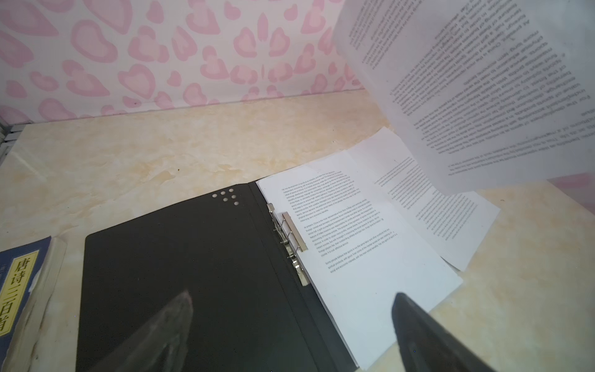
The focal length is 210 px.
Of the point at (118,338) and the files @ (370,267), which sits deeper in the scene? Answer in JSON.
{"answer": "files @ (370,267)"}

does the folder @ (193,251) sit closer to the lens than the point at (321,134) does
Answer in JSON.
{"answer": true}

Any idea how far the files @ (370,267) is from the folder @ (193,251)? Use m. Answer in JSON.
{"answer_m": 0.268}

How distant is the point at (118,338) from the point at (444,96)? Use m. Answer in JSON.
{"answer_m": 0.429}

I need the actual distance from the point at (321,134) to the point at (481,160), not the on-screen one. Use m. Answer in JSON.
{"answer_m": 0.353}

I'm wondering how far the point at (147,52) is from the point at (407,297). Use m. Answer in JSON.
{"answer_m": 0.616}

